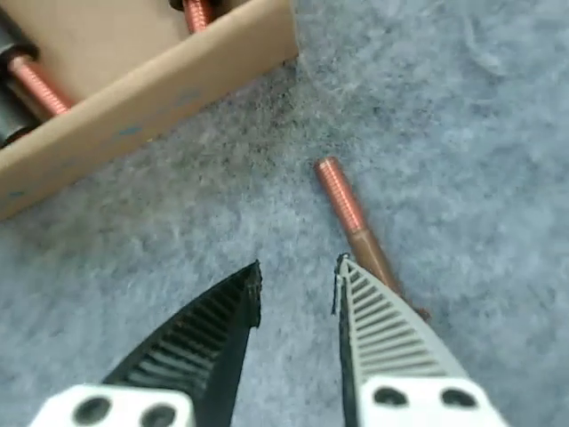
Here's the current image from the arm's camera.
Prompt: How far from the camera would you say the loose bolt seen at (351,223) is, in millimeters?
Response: Approximately 145 millimeters.

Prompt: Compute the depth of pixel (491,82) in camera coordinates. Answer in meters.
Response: 0.139 meters from the camera.

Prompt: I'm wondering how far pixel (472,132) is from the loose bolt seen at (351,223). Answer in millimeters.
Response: About 53 millimeters apart.

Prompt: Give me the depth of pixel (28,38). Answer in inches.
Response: Pixel (28,38) sits about 6.0 inches away.

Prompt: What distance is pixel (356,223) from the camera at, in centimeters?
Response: Looks like 14.4 centimeters.

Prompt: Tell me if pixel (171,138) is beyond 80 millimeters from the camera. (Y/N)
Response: Y

